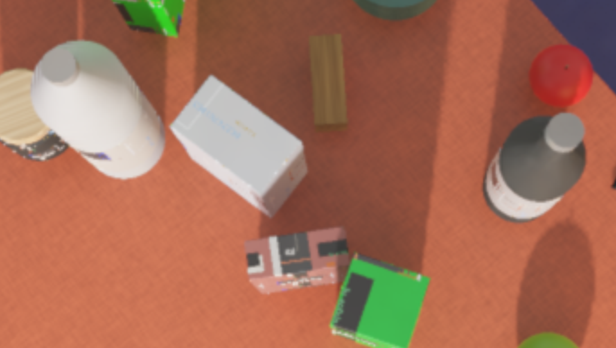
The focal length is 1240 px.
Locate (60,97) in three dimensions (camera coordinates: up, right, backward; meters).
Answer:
(0.066, -0.214, -1.071)

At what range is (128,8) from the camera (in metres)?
1.280

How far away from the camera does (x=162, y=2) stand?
4.092 ft

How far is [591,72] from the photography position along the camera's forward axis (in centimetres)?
129.4

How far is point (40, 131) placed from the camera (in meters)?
1.251

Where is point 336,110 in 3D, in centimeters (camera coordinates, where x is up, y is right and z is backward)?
(6.7, 3.0, -130.3)

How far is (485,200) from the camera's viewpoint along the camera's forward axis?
4.313ft

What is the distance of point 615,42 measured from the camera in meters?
1.999

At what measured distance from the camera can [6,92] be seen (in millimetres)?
1259

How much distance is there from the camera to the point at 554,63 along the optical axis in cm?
128.3

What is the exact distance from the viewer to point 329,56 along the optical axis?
1.314 metres
